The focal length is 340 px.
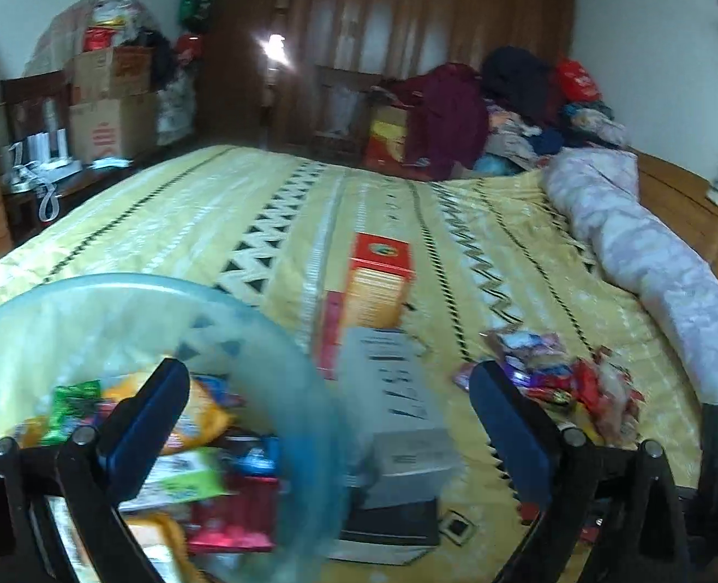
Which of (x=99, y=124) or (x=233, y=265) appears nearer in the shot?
(x=233, y=265)

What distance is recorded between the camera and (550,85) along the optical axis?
1333 millimetres

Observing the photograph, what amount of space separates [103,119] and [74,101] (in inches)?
9.83

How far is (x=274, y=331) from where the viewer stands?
0.28m

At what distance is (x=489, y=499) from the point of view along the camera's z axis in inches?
11.88

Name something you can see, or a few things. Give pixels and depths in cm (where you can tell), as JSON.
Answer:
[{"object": "grey box", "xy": [401, 407], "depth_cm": 23.8}, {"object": "bowl", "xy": [30, 319]}]

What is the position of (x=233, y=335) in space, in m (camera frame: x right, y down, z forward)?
(-0.112, 0.040, 0.284)

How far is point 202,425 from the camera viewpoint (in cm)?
22.1

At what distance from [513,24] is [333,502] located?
243.1 cm

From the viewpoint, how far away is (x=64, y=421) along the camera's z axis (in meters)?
0.19

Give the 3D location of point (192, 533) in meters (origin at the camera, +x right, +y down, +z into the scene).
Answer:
(-0.103, 0.162, 0.157)

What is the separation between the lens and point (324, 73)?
5.551 feet

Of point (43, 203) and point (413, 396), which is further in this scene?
point (43, 203)

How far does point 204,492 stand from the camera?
17.6cm

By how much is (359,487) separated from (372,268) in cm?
23.4

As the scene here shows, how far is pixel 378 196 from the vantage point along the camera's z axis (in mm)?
1031

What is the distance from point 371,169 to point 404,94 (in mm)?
455

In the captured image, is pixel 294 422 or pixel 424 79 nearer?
pixel 294 422
